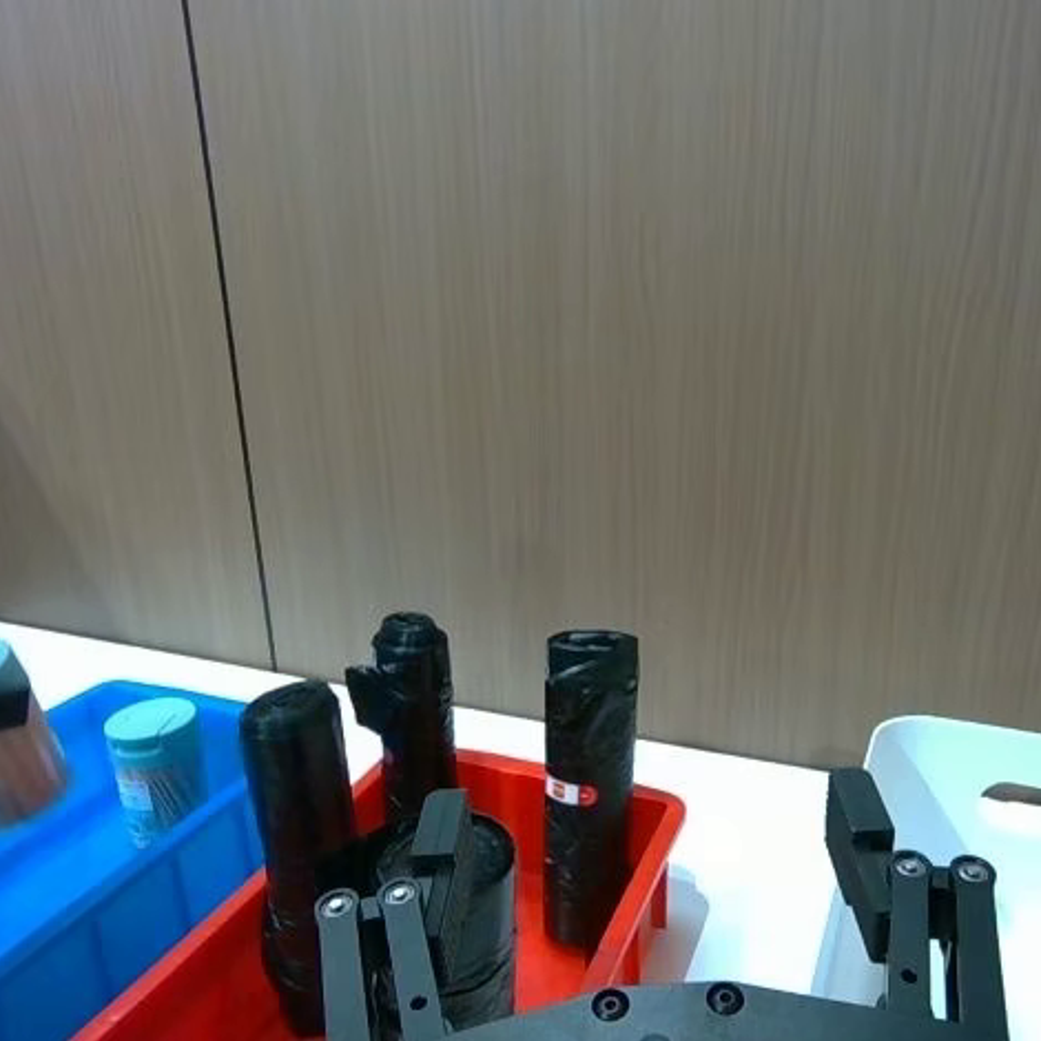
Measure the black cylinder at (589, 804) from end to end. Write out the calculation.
Actual size: about 16.3 cm
Edges: (588, 949), (592, 632)
Apparent size = sqrt((592 - 588)^2 + (949 - 632)^2) = 317 px
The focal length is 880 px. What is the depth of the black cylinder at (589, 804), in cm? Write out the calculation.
Depth = focal length * actual size / apparent size = 880 * 16.3 / 317 = 45.2 cm
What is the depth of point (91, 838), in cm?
53.0
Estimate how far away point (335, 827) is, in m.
0.376
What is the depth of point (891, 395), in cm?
52.7
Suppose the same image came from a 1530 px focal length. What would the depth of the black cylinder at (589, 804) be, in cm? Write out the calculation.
Depth = focal length * actual size / apparent size = 1530 * 16.3 / 317 = 78.7 cm
